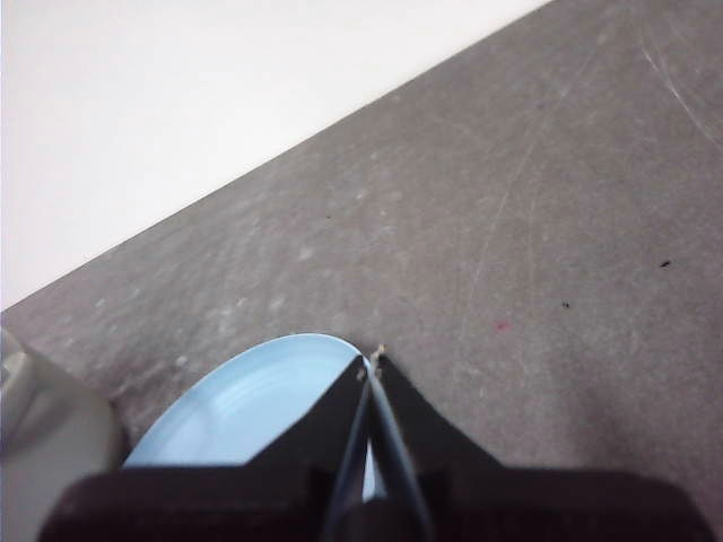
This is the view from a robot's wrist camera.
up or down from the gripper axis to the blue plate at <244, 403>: down
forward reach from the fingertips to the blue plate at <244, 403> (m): 0.179
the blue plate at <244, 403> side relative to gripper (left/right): left
